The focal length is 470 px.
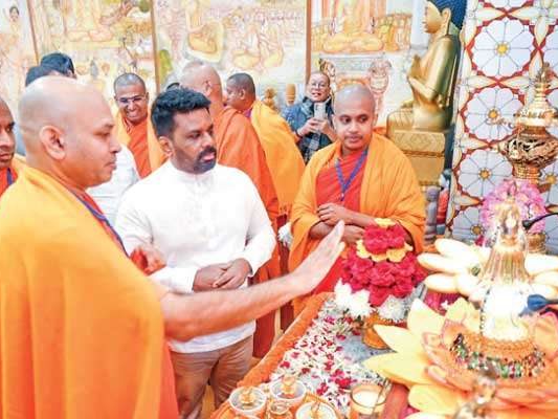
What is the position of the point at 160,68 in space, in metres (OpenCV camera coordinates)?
(-1.61, -1.91, 6.41)

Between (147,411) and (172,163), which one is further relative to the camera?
(172,163)

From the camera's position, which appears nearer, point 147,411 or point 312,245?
point 147,411

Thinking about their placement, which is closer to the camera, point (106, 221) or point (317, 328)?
point (106, 221)

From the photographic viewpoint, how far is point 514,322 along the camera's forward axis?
1282 mm

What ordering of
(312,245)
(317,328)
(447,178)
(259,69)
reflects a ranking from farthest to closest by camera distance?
1. (259,69)
2. (447,178)
3. (312,245)
4. (317,328)

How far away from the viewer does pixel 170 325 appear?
141 centimetres

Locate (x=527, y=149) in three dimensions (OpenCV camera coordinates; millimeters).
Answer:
(1234, -299, 2359)

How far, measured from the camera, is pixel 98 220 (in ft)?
5.11

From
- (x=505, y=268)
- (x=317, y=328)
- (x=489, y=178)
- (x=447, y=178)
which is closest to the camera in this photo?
(x=505, y=268)

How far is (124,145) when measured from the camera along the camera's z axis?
415cm

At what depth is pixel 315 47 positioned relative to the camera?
217 inches

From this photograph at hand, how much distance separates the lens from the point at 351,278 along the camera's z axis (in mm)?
2051

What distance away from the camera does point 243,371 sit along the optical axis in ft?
8.11

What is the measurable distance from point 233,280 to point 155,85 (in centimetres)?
497

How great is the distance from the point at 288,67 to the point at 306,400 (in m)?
4.73

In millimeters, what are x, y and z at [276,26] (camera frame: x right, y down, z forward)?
(-26, -2190, 5664)

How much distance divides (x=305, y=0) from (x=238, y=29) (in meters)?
0.95

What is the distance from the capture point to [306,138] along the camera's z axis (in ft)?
16.9

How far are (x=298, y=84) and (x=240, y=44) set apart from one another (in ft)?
3.09

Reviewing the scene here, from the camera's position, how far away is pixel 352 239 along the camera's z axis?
8.98 ft

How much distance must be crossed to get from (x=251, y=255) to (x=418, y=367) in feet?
3.92

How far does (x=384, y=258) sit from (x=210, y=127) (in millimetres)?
1054
